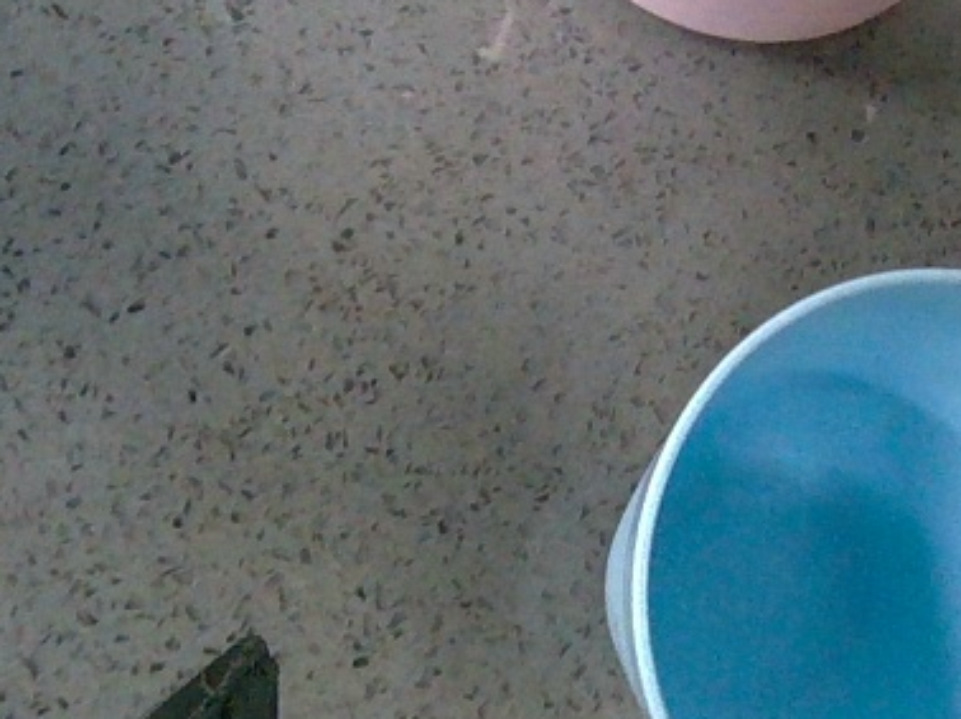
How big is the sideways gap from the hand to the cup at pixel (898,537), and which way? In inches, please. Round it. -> 2 right
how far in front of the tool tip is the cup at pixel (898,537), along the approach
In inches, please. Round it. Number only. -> 3
